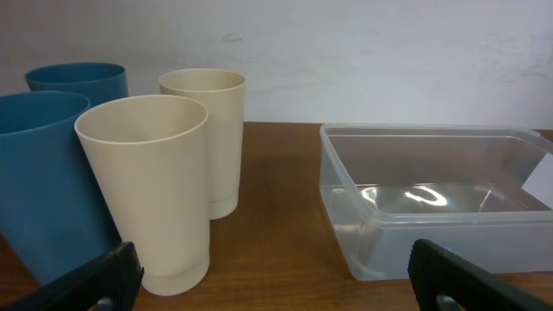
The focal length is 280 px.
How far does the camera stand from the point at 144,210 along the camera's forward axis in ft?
0.653

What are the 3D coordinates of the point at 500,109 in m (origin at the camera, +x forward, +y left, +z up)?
(0.662, -0.533, 0.109)

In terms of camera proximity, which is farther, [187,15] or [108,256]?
[187,15]

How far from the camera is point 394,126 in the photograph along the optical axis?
0.394m

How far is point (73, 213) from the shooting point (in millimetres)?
222

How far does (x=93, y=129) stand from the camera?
8.17 inches

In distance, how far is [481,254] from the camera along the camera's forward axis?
0.270 metres

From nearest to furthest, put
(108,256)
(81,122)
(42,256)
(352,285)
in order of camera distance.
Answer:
1. (108,256)
2. (81,122)
3. (42,256)
4. (352,285)

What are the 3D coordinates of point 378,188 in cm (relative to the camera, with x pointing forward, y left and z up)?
(43.1, -15.7, -5.0)

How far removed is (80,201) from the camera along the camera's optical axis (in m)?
0.223

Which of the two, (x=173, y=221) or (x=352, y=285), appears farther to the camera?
(x=352, y=285)

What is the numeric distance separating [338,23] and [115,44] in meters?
0.429

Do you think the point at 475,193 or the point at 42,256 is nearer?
the point at 42,256

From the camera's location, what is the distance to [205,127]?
205 millimetres

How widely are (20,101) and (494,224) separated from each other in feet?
1.390

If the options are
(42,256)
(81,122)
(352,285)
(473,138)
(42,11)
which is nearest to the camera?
(81,122)

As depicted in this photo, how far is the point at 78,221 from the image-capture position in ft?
0.746

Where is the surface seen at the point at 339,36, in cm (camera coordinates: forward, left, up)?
(55.8, -12.6, 23.5)

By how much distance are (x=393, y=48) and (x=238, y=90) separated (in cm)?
43.5

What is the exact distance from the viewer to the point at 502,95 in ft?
2.116

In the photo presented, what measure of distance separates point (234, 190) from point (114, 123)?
166 millimetres

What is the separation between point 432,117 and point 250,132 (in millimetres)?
431

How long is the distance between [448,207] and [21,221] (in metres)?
0.476
